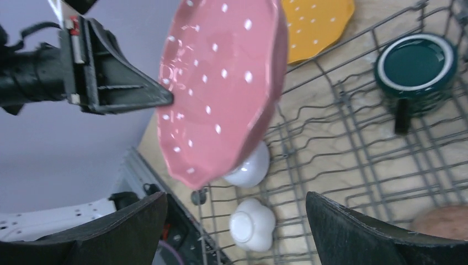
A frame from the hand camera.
closer to TCP (the dark teal mug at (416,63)/the yellow plate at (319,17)) ... The dark teal mug
